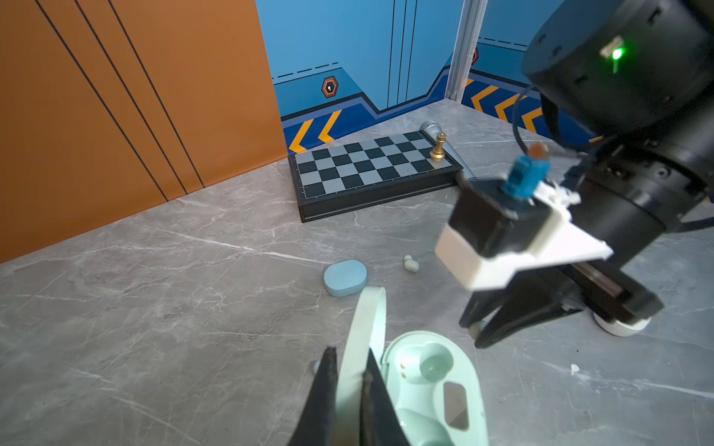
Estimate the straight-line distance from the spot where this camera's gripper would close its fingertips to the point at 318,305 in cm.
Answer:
25.5

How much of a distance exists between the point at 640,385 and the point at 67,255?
798 mm

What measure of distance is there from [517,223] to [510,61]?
0.787m

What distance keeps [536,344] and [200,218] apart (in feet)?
1.777

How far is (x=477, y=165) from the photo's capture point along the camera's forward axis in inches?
21.39

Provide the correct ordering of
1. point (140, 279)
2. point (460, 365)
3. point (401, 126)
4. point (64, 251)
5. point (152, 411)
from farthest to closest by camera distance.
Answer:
point (401, 126) > point (64, 251) > point (140, 279) > point (152, 411) > point (460, 365)

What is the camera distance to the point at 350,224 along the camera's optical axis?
17.28 inches

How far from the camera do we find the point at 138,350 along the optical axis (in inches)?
12.10

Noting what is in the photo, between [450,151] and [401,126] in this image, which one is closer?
[450,151]

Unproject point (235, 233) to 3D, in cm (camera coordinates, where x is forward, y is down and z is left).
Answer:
(43.4, 2.6, 19.5)

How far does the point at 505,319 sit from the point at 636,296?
0.225 ft

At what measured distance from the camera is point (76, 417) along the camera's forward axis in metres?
0.264

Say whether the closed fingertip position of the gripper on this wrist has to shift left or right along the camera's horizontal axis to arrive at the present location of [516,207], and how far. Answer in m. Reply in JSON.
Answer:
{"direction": "right", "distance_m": 0.075}

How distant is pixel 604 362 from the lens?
0.921 feet

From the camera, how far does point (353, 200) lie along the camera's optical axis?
45.3 cm

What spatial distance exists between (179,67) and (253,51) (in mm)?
129

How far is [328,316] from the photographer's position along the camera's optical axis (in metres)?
0.327

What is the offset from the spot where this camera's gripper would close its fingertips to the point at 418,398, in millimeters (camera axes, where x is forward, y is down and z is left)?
(6, 17, -29)

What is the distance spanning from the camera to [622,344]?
0.957ft

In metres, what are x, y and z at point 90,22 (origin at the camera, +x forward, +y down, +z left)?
(0.344, -0.252, 0.355)

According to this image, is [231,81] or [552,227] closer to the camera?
[552,227]

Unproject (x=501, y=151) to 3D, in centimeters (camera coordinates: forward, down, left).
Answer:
(58.0, -14.5, -35.7)

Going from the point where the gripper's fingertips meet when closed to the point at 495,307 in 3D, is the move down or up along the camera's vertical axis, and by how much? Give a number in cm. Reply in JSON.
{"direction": "down", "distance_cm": 2.0}

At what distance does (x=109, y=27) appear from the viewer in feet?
1.167

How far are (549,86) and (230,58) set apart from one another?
19.68 inches

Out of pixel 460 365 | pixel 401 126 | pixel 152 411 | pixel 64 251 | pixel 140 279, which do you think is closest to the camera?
pixel 460 365

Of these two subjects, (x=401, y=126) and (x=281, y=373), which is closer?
(x=281, y=373)
